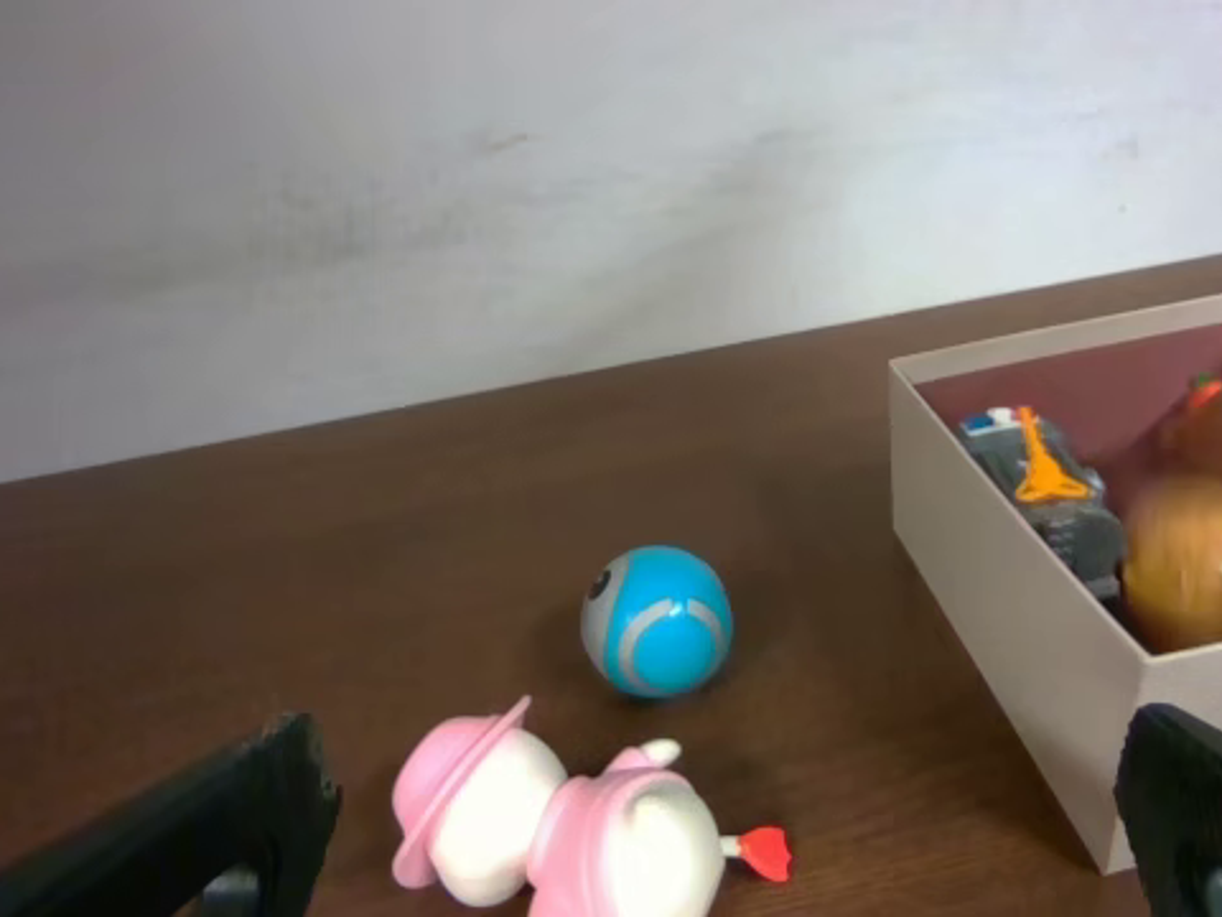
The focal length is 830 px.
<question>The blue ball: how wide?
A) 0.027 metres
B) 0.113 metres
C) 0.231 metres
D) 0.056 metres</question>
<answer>D</answer>
